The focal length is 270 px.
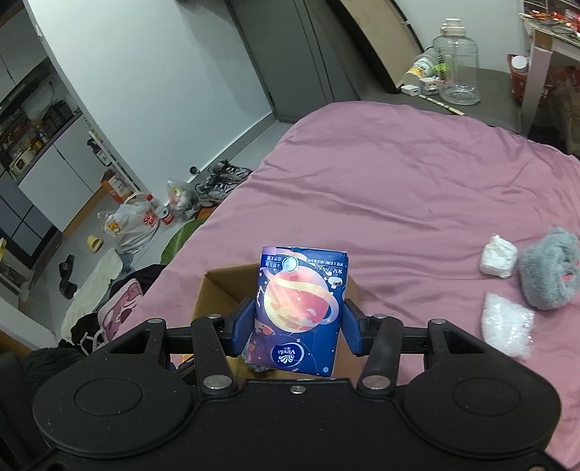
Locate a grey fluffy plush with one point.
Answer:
(549,268)

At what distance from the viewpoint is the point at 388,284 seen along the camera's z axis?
0.30m

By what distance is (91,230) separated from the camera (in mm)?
1672

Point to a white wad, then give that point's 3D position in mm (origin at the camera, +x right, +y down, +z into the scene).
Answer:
(498, 255), at (230, 19, 246)

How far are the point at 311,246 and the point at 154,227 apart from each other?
122.5cm

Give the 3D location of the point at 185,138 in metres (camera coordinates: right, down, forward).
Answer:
(-0.588, -0.528, 1.267)

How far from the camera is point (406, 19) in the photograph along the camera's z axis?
0.68m

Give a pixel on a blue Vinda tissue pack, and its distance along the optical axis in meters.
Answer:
[299, 308], 0.128 meters

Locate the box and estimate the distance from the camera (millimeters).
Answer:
[218, 290], 313 millimeters

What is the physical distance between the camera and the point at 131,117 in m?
1.01

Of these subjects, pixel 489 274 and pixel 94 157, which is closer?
pixel 489 274

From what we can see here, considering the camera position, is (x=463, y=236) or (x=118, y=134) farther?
(x=118, y=134)

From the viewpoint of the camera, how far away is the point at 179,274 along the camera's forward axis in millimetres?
436

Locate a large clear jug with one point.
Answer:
[457, 62]

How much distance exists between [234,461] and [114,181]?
75.05 inches

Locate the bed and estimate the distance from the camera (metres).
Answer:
(399, 181), 0.399 metres

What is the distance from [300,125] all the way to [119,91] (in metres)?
0.97

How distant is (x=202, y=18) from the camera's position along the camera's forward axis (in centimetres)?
100.1

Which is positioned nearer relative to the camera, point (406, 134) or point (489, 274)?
point (489, 274)

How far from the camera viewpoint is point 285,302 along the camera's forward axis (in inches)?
5.12

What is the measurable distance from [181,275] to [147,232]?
1047 millimetres

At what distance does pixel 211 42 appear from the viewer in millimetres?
1114

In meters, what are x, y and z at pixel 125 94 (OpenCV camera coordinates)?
(-0.796, -0.668, 0.932)
